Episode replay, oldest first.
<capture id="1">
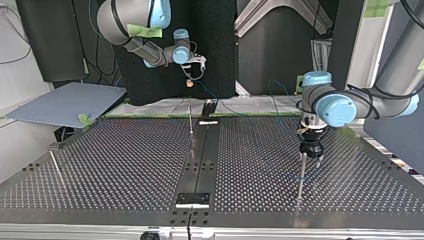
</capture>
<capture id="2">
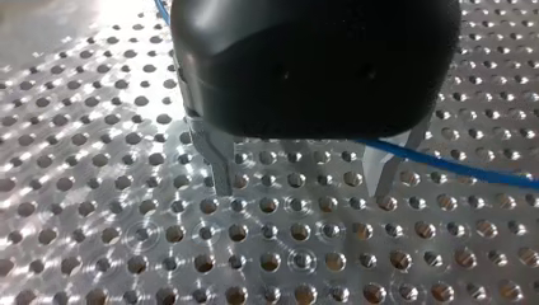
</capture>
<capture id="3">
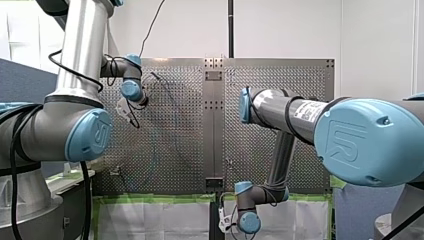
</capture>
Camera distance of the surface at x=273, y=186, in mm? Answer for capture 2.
Approximately 191 mm
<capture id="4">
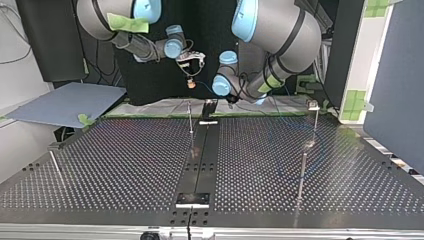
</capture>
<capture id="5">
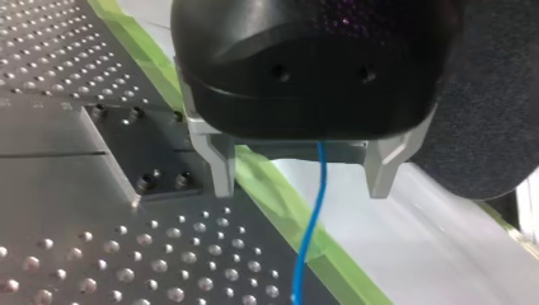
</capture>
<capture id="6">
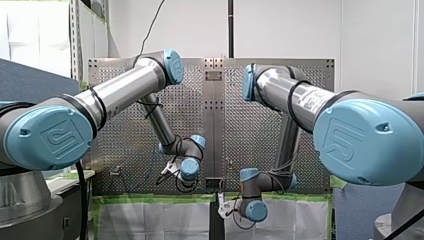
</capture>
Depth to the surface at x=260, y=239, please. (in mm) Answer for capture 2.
Approximately 174 mm
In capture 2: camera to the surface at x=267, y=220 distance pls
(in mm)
Approximately 180 mm
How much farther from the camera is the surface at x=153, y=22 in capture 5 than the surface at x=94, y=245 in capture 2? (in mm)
353 mm
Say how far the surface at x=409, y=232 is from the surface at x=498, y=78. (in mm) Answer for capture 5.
Approximately 233 mm
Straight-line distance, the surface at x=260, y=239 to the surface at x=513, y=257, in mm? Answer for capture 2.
Approximately 111 mm
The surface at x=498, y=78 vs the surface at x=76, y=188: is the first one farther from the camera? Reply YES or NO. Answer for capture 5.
YES
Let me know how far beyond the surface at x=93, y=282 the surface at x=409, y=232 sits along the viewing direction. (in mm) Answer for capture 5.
Approximately 213 mm
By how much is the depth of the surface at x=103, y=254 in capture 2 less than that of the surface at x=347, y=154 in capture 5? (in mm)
325 mm
